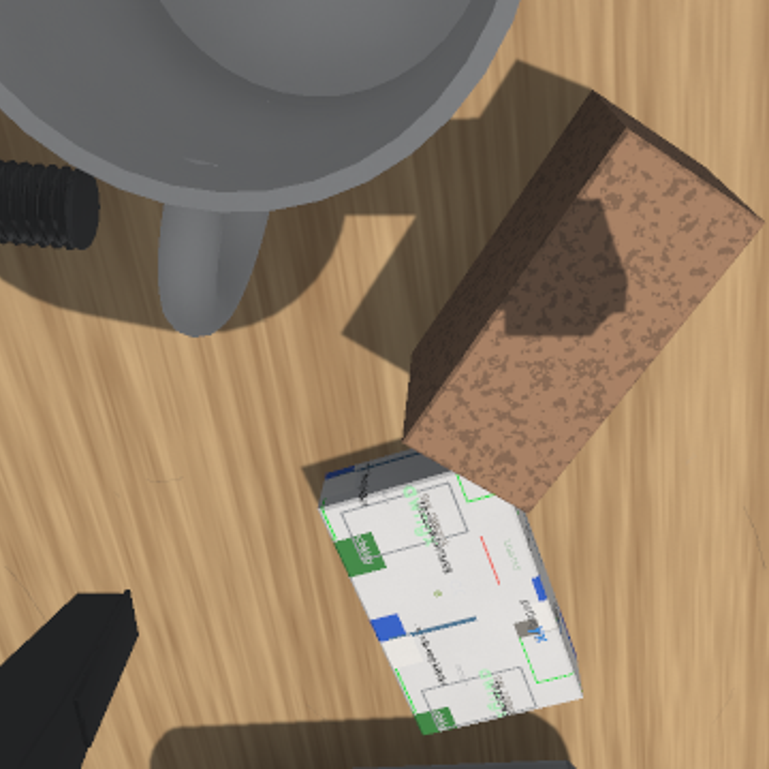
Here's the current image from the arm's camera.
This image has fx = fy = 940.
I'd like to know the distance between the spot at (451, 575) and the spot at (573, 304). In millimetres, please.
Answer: 100
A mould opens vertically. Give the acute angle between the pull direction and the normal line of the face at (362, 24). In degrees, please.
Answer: 0
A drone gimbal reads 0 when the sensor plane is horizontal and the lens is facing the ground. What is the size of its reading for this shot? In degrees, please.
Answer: 26
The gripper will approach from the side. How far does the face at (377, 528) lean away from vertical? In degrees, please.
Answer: 90
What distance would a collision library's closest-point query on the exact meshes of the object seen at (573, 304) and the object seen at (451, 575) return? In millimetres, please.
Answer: 6
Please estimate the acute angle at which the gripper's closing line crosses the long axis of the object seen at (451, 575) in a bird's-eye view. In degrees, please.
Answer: 72
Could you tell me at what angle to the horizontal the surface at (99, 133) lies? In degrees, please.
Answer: 90
